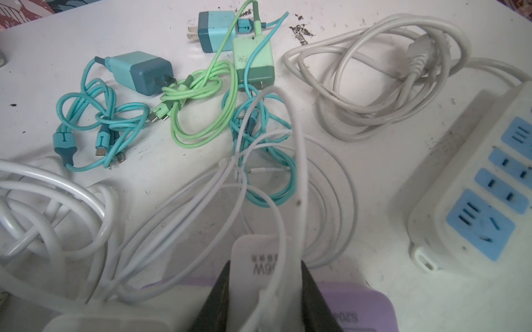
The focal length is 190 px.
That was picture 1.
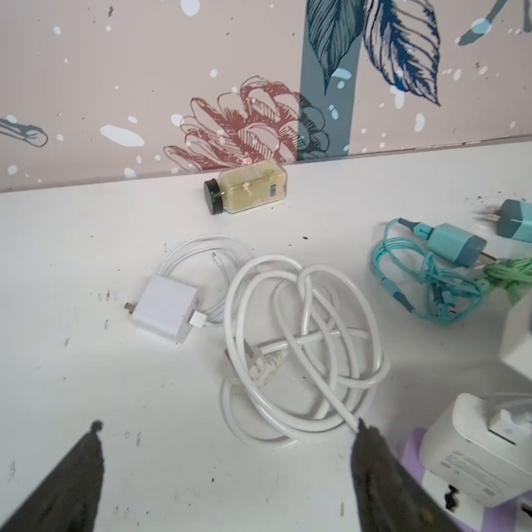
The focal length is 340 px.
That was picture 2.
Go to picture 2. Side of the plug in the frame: left.
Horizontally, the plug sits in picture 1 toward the left.
